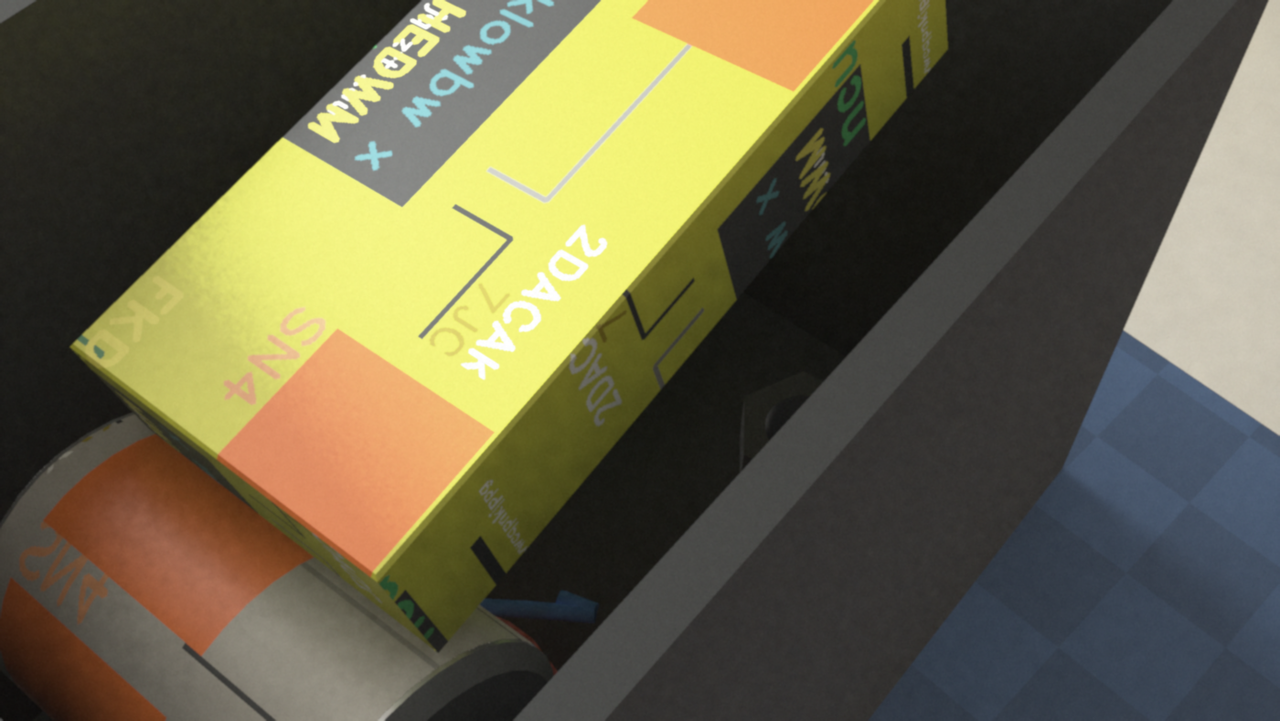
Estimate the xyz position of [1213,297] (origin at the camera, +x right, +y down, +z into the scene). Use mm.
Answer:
(512, -56, 1364)

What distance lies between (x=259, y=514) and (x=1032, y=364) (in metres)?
0.177

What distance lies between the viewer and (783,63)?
0.999 ft

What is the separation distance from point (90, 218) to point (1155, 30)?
241mm

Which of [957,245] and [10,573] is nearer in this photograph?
[957,245]

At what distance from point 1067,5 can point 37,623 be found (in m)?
0.273

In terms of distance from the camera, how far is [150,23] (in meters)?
0.341

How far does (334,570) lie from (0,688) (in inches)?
7.22

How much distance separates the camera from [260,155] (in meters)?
0.396

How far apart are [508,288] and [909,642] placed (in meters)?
0.204

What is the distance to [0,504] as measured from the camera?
38.8 centimetres

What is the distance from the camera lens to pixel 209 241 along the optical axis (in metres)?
0.311

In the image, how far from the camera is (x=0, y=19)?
310 millimetres

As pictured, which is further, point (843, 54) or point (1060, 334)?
point (1060, 334)

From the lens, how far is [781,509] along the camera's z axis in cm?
24.4

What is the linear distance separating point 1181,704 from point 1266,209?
3.548ft

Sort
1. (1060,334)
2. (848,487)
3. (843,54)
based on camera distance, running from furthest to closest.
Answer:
(1060,334) → (843,54) → (848,487)

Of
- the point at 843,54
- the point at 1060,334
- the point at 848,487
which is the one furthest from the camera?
the point at 1060,334

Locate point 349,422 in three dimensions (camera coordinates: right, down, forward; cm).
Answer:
(-5.3, 1.1, 28.0)

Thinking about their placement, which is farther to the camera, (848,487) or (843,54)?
(843,54)

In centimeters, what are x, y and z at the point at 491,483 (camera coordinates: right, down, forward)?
(-2.7, 2.2, 27.6)

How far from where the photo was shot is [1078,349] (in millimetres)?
398

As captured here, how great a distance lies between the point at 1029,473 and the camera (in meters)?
0.449
